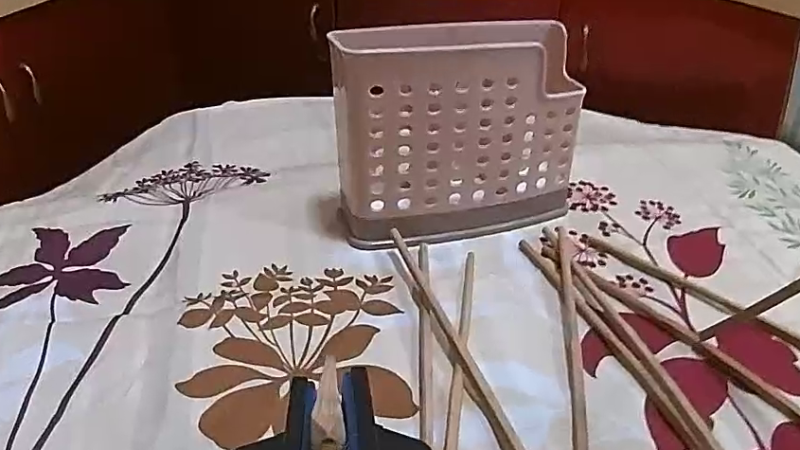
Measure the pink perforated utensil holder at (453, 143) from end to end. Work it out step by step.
True size: about 15.9 cm
Edges: (453, 24), (469, 238)
Size in the image = sqrt((469 - 453)^2 + (238 - 24)^2) = 215 px
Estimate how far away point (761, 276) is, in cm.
35.7
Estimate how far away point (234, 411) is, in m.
0.298
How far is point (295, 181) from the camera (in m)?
0.511
